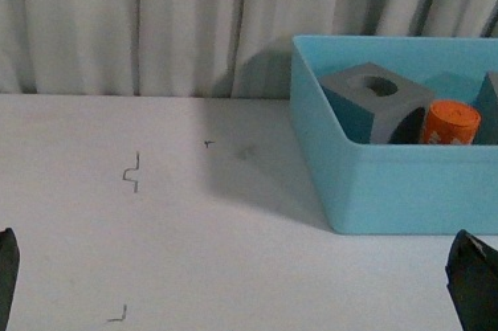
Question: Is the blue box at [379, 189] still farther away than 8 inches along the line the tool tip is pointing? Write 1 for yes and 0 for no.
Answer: 1

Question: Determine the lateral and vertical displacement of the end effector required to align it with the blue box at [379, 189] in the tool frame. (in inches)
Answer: 6.5 inches to the right, 7.9 inches down

